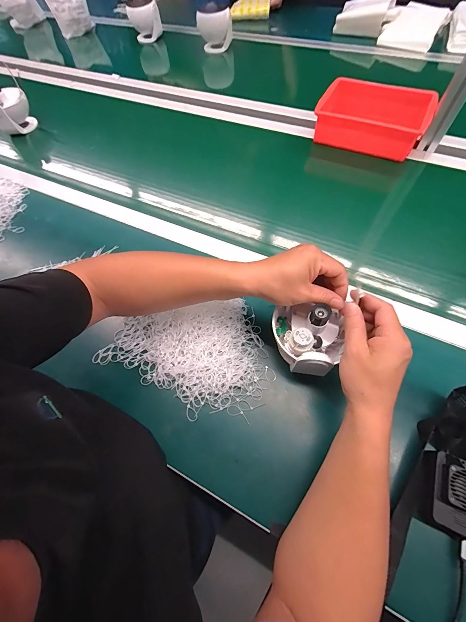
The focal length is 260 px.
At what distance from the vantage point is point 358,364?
278 millimetres

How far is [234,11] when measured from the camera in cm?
107.2

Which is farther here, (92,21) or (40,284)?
(92,21)

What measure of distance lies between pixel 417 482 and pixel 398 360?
0.18 metres

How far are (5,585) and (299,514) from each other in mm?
266

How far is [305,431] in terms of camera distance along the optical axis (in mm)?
366

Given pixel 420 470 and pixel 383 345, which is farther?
pixel 420 470

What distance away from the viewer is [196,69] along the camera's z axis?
1071 millimetres

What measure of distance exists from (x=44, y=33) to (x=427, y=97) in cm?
183.5

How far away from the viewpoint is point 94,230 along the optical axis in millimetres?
620

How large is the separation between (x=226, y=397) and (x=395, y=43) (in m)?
1.25

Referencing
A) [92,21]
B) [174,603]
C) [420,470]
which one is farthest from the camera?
[92,21]

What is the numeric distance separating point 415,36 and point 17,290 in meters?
1.31

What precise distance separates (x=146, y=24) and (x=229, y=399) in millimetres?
1453

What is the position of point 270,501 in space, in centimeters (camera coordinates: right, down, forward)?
(4.8, 24.2, 33.1)

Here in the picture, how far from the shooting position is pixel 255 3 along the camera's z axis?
105.9cm

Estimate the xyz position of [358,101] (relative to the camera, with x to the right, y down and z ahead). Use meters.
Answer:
(0.321, -0.539, 0.666)

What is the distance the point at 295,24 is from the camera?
102.8 cm

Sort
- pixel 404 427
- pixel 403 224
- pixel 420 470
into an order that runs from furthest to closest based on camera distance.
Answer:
1. pixel 403 224
2. pixel 404 427
3. pixel 420 470

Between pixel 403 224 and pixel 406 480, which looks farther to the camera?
pixel 403 224

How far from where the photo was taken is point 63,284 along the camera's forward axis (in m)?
0.31

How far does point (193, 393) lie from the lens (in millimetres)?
394

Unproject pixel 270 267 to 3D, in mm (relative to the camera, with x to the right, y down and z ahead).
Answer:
(45, -52, 313)
